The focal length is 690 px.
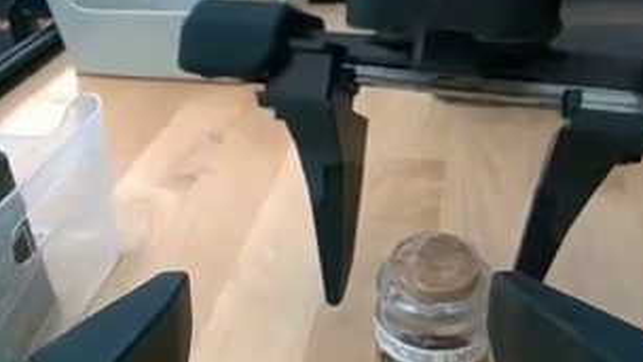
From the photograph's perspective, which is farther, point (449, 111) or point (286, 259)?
point (449, 111)

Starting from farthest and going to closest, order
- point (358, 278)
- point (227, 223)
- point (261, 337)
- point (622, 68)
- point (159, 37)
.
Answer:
point (159, 37) → point (227, 223) → point (358, 278) → point (261, 337) → point (622, 68)

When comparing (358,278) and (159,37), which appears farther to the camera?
(159,37)

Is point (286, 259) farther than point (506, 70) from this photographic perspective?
Yes

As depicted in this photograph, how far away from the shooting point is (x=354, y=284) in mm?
314

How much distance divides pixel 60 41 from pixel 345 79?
17.81 inches

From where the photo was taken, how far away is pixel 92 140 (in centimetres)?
30.5

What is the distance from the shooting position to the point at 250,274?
12.82 inches

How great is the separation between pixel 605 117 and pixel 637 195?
17.4cm

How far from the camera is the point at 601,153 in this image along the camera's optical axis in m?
0.207

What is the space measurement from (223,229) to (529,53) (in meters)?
0.191

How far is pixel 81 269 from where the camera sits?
306 millimetres

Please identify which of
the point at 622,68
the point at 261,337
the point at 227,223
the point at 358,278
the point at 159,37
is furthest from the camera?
the point at 159,37

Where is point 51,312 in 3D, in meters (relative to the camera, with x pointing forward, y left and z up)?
(0.284, 0.115, -0.056)

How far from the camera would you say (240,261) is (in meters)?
0.334

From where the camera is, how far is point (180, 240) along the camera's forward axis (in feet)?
1.153

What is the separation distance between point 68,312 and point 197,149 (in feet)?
0.528

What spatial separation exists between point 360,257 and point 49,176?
14.7 centimetres

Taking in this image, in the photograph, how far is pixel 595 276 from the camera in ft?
1.016

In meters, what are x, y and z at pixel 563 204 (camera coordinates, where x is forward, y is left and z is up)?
(0.218, -0.075, -0.007)

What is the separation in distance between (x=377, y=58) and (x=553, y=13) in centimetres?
6.2

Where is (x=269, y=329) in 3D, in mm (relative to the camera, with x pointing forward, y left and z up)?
(292, 23, -64)

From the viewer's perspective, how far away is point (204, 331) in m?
0.295
